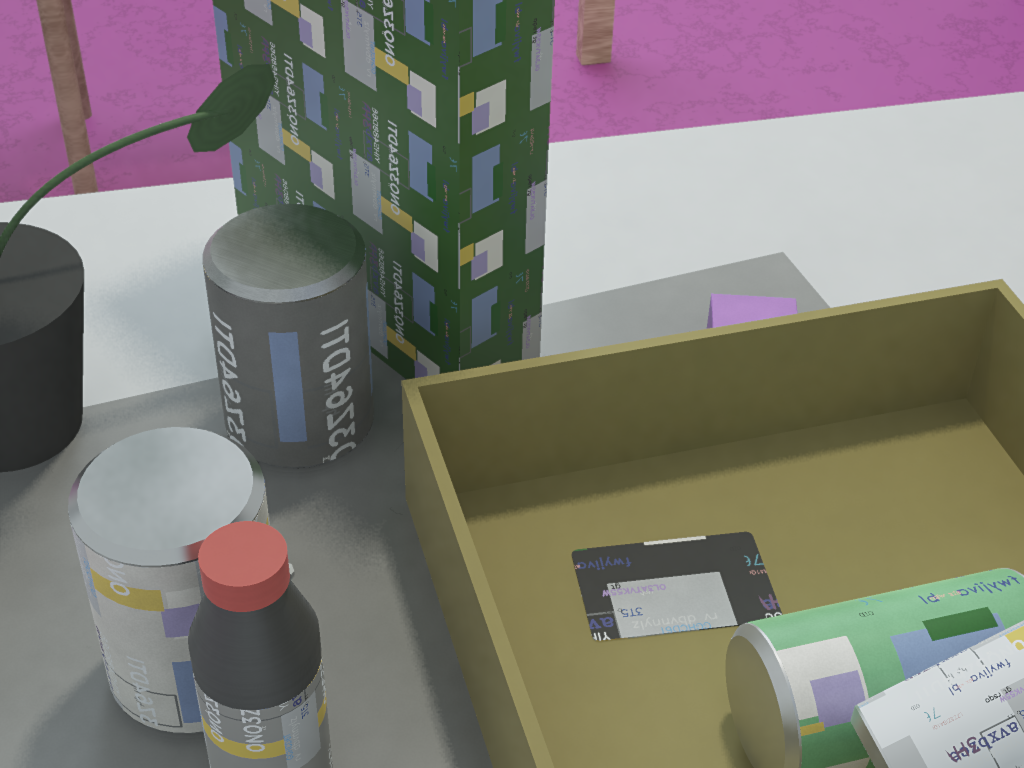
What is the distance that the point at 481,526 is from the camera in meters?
0.728

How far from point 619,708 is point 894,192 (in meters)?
0.434

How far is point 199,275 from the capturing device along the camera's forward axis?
874 millimetres

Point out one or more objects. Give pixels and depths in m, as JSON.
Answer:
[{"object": "bottle", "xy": [257, 656], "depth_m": 0.538}, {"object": "card", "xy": [674, 586], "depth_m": 0.702}]

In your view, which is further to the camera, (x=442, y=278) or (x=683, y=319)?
(x=683, y=319)

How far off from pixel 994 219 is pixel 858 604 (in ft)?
1.295

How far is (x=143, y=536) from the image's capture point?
0.574 metres

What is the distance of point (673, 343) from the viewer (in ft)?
2.360

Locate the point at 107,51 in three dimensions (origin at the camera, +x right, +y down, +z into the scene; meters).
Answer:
(-0.615, -0.505, 2.372)

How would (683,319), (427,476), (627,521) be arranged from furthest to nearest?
(683,319) → (627,521) → (427,476)

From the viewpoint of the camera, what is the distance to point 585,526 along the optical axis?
73.0 cm

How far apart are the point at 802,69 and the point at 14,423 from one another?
72.65 inches

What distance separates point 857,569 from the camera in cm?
71.3

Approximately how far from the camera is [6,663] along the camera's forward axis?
0.667 metres

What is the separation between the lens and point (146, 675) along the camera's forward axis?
613mm

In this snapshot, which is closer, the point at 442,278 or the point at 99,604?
the point at 99,604

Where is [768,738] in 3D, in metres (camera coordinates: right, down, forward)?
(0.099, 0.137, 0.602)

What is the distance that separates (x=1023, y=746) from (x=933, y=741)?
0.029 meters
